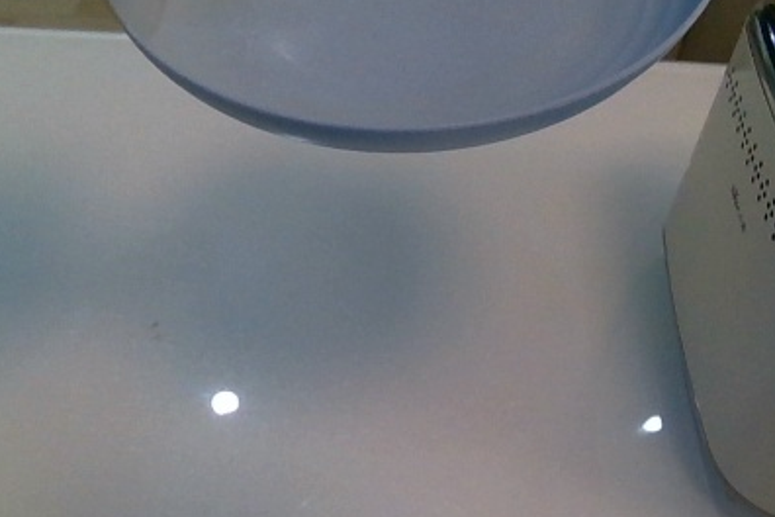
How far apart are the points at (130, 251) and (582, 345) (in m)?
0.323
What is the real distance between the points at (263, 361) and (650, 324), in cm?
26.1
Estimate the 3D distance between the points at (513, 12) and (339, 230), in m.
0.321
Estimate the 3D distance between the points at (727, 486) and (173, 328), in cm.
35.6
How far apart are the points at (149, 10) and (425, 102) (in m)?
0.101
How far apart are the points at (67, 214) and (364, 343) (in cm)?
28.0
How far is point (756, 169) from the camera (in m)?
0.382
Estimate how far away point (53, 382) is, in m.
0.496
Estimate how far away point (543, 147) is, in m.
0.211
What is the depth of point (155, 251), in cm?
52.7
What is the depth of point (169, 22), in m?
0.255
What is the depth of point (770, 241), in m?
0.361
